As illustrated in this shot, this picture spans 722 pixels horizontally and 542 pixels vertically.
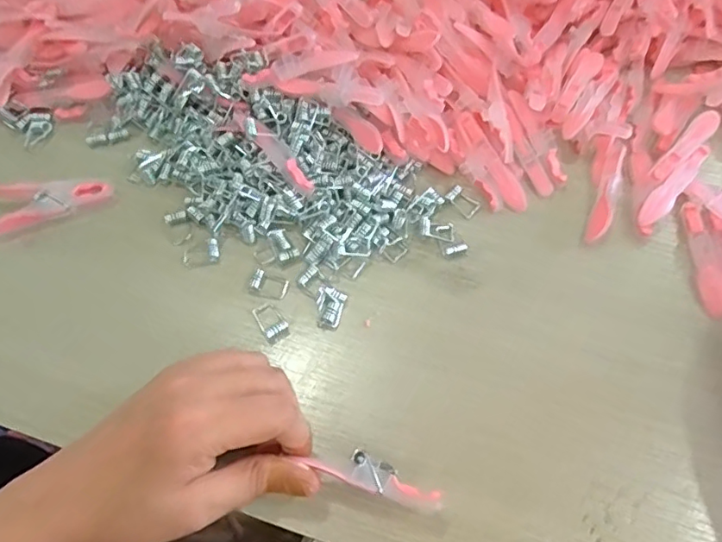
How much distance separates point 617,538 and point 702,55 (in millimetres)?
355

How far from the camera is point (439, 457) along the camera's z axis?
0.921 ft

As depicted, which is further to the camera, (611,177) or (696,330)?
(611,177)

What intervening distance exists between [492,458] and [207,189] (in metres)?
0.234

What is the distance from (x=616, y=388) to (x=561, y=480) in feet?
0.203

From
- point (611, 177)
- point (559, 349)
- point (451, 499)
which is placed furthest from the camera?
point (611, 177)

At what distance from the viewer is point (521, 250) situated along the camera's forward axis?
0.343 m

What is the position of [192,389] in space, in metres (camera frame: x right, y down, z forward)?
(-0.074, 0.052, 0.237)

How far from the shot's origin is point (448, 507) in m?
0.269

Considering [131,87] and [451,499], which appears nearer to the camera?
[451,499]

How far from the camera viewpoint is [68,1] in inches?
16.08

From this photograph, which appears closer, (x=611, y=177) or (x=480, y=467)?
(x=480, y=467)

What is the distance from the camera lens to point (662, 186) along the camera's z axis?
347mm

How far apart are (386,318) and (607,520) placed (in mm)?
150

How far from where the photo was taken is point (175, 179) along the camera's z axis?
0.359 metres

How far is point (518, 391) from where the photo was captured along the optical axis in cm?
29.7

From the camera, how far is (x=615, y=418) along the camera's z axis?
0.953ft

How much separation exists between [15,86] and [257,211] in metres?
0.202

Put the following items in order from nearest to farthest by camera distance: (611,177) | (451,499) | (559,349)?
(451,499) < (559,349) < (611,177)

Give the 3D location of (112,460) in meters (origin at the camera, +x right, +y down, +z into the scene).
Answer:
(-0.104, 0.080, 0.227)

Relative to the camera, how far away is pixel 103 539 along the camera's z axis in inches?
9.08

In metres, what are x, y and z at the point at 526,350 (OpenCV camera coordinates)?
(0.094, 0.045, 0.309)

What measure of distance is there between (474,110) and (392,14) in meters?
0.105
